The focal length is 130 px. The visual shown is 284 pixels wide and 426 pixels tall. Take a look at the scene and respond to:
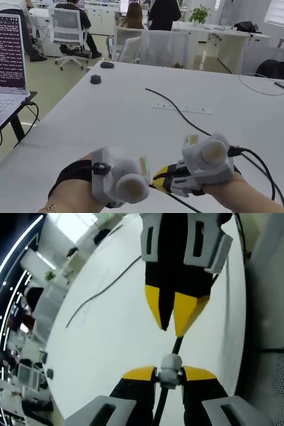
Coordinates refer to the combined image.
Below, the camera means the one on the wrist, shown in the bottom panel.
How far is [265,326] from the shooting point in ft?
0.46

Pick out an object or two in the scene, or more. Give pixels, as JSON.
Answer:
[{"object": "small grey-white cable gland", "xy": [170, 369]}, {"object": "thin black cable", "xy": [178, 344]}]

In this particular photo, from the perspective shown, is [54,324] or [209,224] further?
[54,324]

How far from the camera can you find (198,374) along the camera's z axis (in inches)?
3.38

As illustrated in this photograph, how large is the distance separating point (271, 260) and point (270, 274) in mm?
25

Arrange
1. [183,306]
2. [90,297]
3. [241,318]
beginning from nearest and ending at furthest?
[183,306] < [241,318] < [90,297]

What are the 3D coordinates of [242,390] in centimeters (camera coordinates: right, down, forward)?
(14.2, 11.5, 13.8)

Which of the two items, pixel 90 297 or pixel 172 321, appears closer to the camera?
pixel 172 321

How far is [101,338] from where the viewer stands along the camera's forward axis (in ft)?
1.32

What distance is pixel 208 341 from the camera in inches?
8.10

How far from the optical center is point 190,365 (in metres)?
0.21

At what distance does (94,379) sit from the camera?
35.0 centimetres

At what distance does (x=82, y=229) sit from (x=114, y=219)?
140.3 cm

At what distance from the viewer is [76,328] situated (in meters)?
0.57

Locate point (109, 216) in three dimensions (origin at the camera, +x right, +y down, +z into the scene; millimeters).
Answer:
(-812, -2083, 2135)

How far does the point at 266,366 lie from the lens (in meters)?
0.12

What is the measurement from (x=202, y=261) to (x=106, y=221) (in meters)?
2.94

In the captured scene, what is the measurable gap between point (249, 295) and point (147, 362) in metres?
0.24
